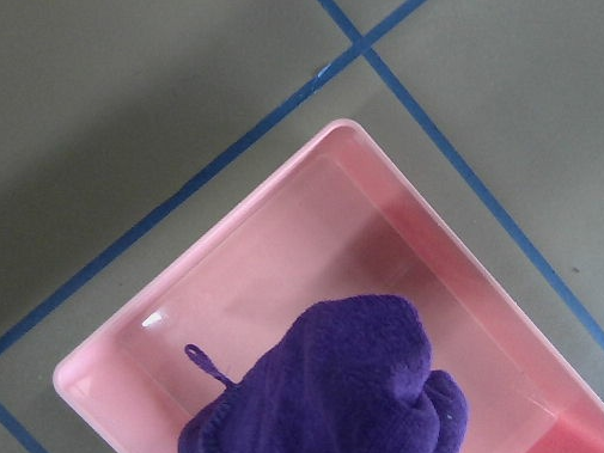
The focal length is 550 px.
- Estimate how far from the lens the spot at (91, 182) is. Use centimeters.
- 43.2 cm.
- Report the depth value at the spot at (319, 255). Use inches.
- 17.4 in.
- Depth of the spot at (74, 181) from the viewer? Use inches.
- 17.0 in.
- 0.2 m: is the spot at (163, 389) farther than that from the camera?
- Yes.
